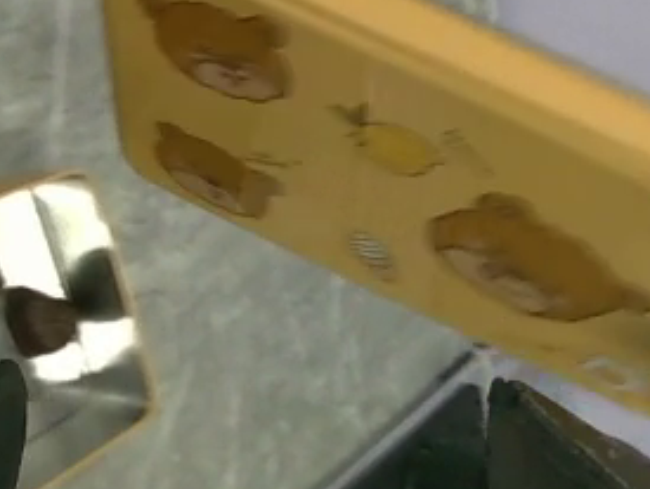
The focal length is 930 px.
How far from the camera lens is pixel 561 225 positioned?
0.21m

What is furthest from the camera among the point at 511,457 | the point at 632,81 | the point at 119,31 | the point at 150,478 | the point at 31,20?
the point at 632,81

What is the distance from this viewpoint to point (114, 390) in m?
0.42

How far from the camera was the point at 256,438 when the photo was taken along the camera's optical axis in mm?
528

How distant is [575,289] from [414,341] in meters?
0.44

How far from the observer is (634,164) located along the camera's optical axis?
18.8cm

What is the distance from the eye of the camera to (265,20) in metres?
0.20

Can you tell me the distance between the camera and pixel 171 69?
0.762 feet

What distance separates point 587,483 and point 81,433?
14.37 inches

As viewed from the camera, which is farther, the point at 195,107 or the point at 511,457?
the point at 195,107

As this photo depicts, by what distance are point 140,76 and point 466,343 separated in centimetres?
52.5

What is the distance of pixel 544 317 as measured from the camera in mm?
251

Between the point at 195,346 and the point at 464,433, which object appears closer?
the point at 195,346

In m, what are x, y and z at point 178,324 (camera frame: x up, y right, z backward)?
(-0.042, -0.077, -0.480)

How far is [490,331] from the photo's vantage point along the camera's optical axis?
0.27 m

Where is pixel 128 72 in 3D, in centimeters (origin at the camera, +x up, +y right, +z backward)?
(4.5, -5.1, -24.2)

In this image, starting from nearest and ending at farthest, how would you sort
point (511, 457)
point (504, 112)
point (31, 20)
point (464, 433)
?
1. point (511, 457)
2. point (504, 112)
3. point (31, 20)
4. point (464, 433)

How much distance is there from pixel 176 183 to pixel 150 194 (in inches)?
7.41

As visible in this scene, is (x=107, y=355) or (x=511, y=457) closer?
(x=511, y=457)

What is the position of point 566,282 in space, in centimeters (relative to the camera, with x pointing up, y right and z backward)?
(-1.0, 6.0, -23.1)

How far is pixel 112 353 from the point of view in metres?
0.41

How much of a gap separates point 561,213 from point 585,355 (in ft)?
0.21

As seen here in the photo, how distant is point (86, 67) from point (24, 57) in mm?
33
